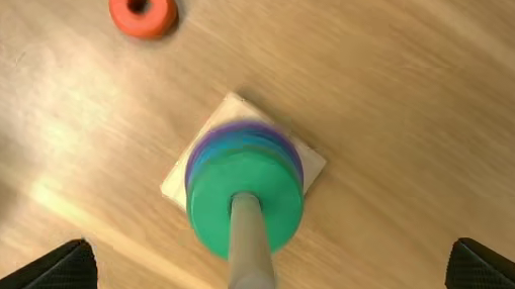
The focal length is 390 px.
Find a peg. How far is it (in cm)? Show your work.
Pixel: (248, 237)
Opposite edges: (229, 253), (270, 253)
Size in pixels = 270 - 229 = 41 px
Physical size: about 1.3 cm
Distance = focal length * physical size / size in pixels = 390 * 1.3 / 41 = 12.4 cm
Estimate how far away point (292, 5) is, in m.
0.29
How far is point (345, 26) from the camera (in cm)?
29.2
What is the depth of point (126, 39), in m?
0.28
